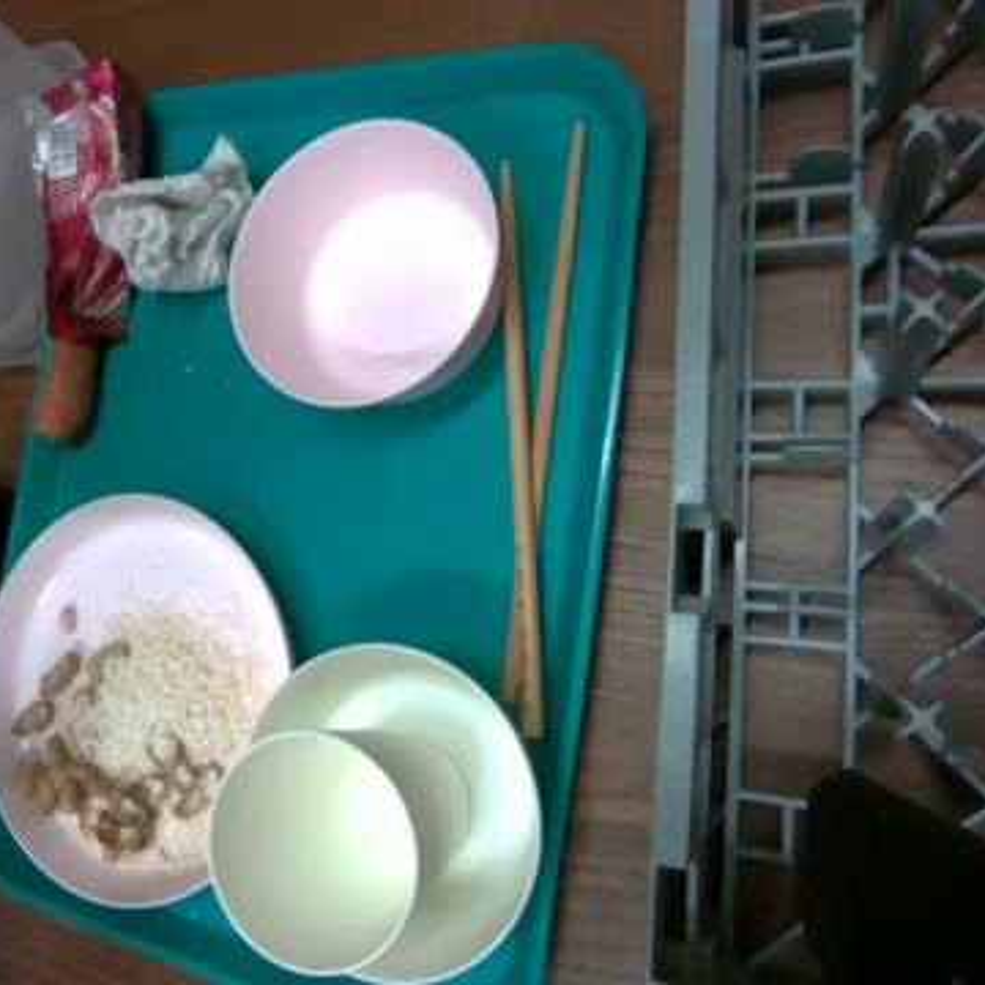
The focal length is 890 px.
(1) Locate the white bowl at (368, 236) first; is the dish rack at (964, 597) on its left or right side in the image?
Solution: right
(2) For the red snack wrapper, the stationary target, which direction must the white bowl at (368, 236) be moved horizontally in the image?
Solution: left
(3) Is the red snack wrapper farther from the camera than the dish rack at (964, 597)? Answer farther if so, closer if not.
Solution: farther
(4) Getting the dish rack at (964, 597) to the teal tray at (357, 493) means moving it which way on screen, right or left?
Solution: left
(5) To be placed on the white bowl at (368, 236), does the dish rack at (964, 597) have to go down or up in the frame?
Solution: up
